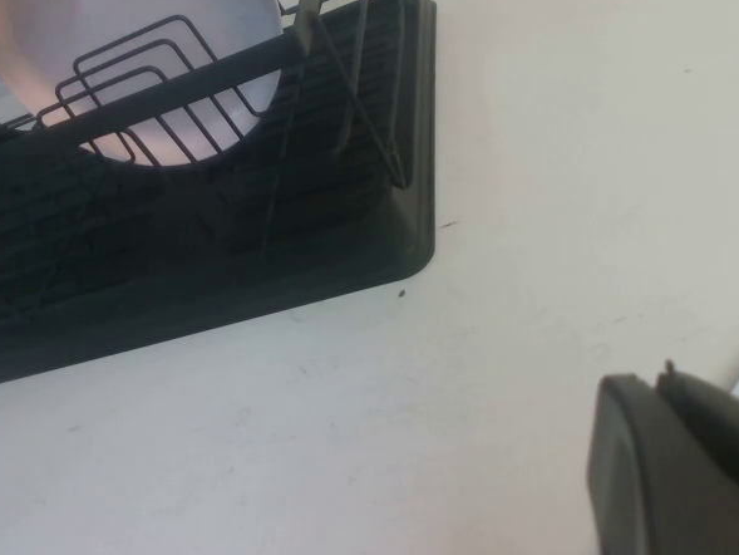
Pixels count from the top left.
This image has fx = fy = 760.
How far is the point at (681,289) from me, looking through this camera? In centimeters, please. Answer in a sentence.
The range from the camera to the point at (681,289) is 29.8 cm.
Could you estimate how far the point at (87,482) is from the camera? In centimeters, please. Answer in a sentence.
From where the picture was taken, the point at (87,482) is about 35.4 cm away.
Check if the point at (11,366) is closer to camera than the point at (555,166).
nope
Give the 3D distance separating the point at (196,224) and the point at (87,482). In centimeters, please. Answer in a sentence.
A straight line from the point at (196,224) to the point at (87,482) would be 14.8 cm long.
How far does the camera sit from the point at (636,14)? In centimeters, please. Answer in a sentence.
In this image, the depth of the point at (636,14) is roughly 44.4 cm.
